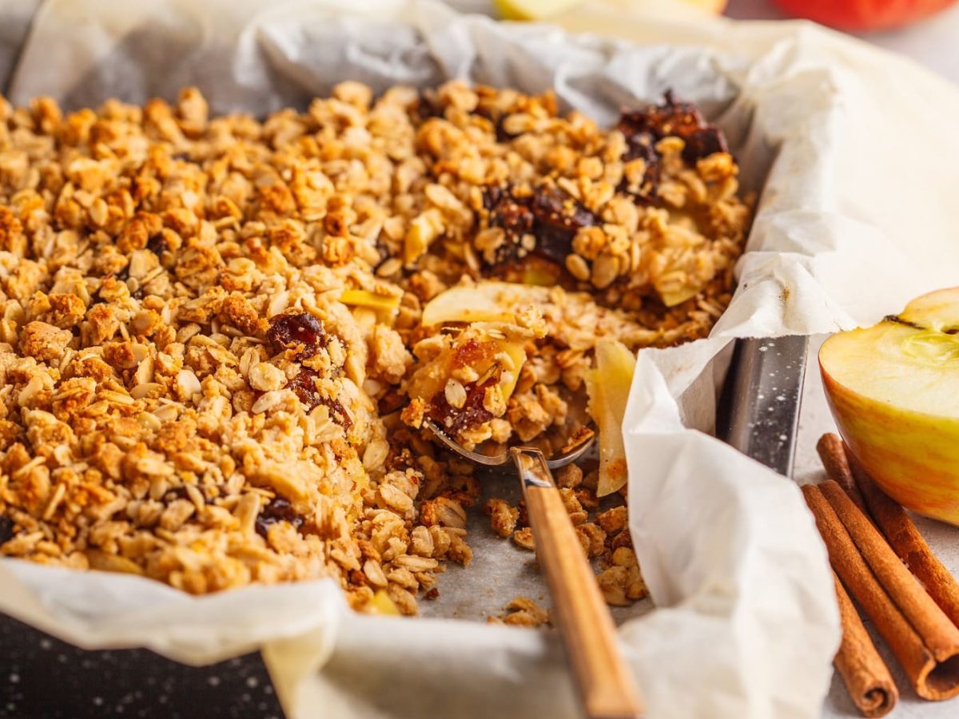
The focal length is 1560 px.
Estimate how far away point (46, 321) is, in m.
0.46
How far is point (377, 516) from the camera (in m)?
0.44
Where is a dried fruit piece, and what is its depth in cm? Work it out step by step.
Pixel: (534, 224)
Endpoints: (486, 225), (598, 220)
Apparent size = √((598 - 486)² + (225 - 220)²) = 112 px
True size ≈ 3.6 cm
Distance = focal length · true size / apparent size = 1560 · 3.6 / 112 = 50.1 cm
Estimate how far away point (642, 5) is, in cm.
64.5
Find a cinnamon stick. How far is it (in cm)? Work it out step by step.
Pixel: (839, 466)
Endpoints: (823, 435), (866, 514)
Apparent size = √((866 - 823)² + (514 - 435)²) = 90 px
True size ≈ 2.8 cm
Distance = focal length · true size / apparent size = 1560 · 2.8 / 90 = 48.5 cm
